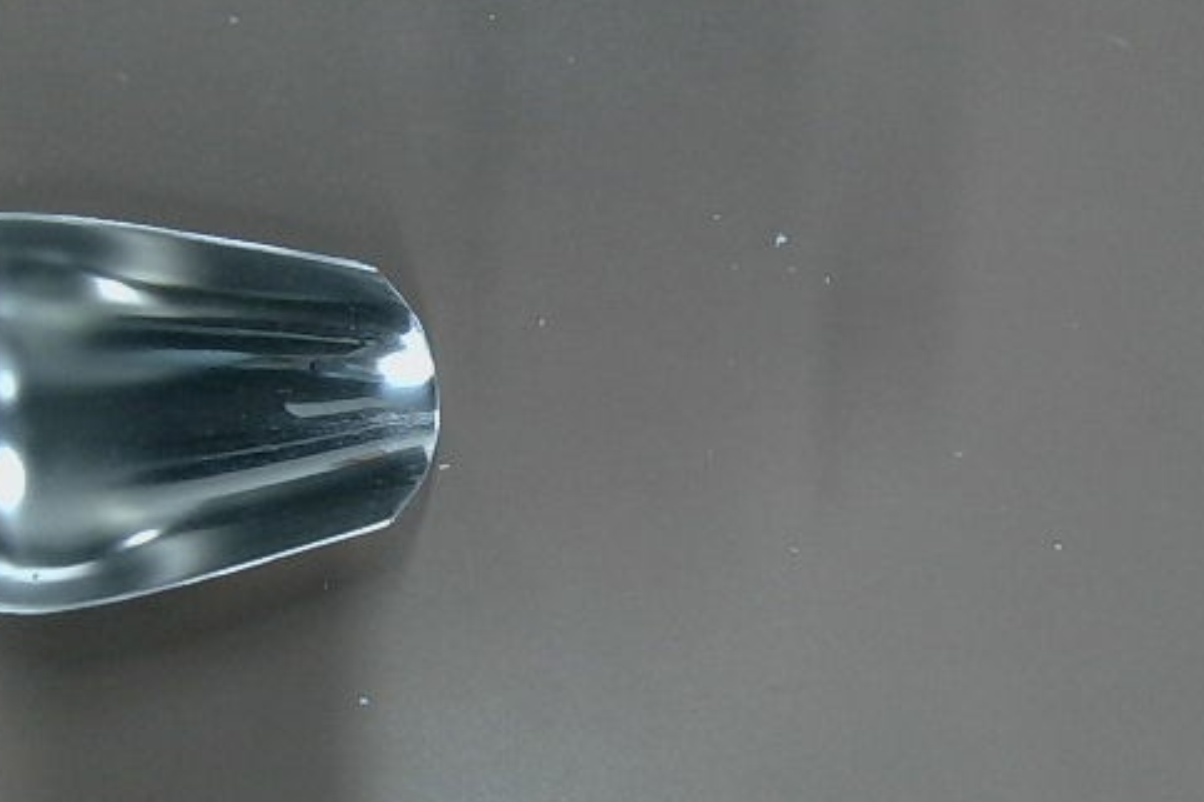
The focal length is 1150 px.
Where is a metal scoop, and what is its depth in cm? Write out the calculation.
Location: (71, 410)
Edges: (119, 223), (119, 598)
Apparent size = 598 - 223 = 375 px
Physical size ~ 9.4 cm
Depth = focal length * physical size / apparent size = 1150 * 9.4 / 375 = 28.8 cm
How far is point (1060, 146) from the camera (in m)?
0.325
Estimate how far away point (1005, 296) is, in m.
0.329
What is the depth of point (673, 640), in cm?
33.6
